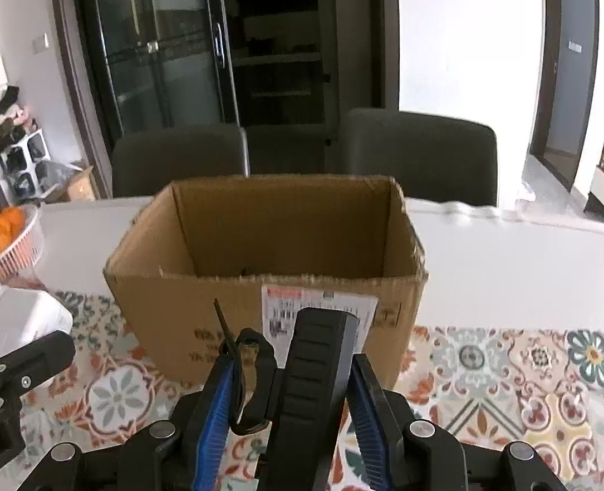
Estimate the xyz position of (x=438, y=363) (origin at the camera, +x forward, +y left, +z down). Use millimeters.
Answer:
(325, -145, 121)

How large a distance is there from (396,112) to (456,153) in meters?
0.166

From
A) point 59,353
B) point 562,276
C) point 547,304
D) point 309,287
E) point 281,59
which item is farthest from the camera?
point 281,59

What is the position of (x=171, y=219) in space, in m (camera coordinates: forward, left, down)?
(0.353, 0.141, -0.030)

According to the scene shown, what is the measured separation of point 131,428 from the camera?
27.4 cm

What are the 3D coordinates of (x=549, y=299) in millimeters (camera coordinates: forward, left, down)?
(383, -346, 66)

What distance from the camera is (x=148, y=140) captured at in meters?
0.715

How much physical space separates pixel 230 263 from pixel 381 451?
13.86 inches

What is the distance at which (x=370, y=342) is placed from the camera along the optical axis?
243 millimetres

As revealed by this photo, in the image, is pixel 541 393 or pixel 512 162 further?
pixel 512 162

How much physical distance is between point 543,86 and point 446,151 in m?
3.205

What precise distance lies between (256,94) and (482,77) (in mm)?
1939

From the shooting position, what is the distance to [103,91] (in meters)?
1.467

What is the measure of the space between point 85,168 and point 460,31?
1.949 metres

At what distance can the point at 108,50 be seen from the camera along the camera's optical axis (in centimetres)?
134.6

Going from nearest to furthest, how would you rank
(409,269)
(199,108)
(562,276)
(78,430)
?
(409,269)
(78,430)
(562,276)
(199,108)

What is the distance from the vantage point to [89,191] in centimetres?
166.9

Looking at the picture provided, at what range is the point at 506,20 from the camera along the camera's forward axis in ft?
3.144

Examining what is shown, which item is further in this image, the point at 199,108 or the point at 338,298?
the point at 199,108

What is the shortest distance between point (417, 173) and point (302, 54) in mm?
2054

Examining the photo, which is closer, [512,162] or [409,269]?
[409,269]

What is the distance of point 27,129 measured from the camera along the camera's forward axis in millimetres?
1405

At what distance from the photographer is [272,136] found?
9.882 feet
